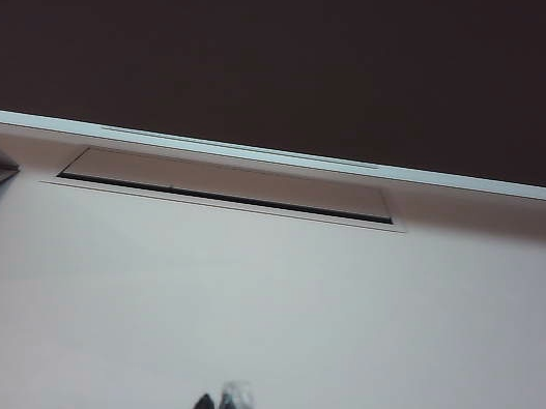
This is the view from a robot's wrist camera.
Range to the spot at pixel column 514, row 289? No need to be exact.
roughly 438 millimetres
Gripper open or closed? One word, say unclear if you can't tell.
Unclear
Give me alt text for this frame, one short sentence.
A pale surface with a long narrow recessed panel, below a large dark area.
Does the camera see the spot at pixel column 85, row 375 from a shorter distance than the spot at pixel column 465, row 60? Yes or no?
yes
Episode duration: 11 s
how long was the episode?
11 s
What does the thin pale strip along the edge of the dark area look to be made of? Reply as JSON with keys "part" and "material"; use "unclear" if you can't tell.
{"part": "thin pale strip", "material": "unclear"}
